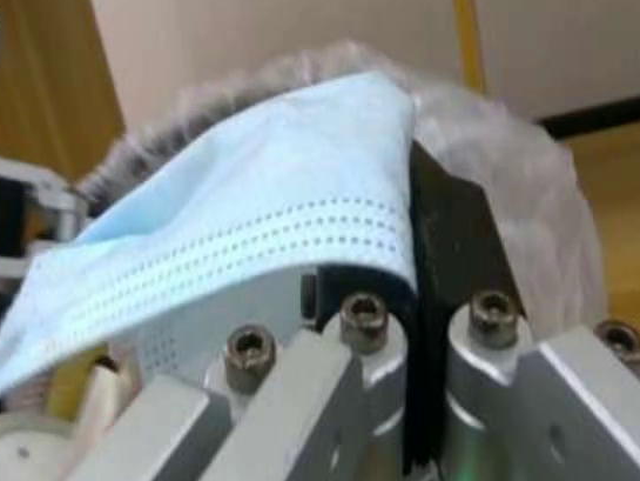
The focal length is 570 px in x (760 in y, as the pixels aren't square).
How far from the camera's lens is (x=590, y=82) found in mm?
1095

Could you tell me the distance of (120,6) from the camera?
4.291 feet

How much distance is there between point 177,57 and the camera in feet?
4.315

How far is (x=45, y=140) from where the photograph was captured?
35.71 inches

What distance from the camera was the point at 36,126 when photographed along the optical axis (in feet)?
2.931

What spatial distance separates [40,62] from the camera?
2.973 ft

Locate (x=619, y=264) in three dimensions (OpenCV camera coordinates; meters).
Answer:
(0.326, 0.019, 0.611)

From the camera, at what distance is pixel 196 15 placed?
1269mm

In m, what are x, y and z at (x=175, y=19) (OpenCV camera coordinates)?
(-0.330, -0.379, 1.285)

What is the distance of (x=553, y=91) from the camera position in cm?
111.9

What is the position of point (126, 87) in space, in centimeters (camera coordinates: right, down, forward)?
(-46.8, -27.8, 137.3)

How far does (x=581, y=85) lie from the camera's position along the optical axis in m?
1.100
